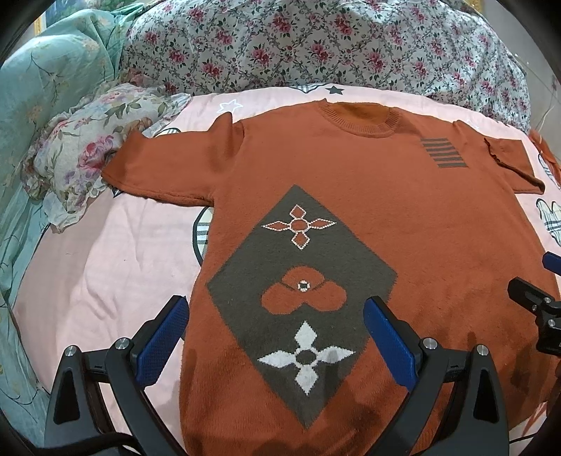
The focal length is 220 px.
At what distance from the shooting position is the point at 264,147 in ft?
1.027

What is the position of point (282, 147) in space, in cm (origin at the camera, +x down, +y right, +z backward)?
(-13.3, 0.8, -31.1)

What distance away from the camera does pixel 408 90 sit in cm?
41.7

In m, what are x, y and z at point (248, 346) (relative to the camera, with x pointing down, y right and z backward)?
(0.090, -0.024, -0.158)

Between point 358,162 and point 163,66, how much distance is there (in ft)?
1.945

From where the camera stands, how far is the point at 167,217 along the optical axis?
10.77 inches

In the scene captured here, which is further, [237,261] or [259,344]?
[237,261]

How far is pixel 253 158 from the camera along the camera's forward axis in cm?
30.1

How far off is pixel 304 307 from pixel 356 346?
0.055m

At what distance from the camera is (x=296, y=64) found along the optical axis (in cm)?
41.2

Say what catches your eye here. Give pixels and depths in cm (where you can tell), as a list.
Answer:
- floral pillow (84,151)
- pink bedsheet (105,267): 23.7 cm
- orange knit short-sleeved sweater (316,168): 27.7 cm
- teal quilt (46,88)

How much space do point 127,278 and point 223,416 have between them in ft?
0.652

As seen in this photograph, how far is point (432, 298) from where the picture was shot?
15.9cm

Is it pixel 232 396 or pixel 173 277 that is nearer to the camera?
pixel 232 396

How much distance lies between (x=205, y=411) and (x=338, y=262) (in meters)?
0.179

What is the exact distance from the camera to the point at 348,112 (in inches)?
14.06

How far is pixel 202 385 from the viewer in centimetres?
13.8

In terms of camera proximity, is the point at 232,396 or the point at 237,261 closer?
the point at 232,396
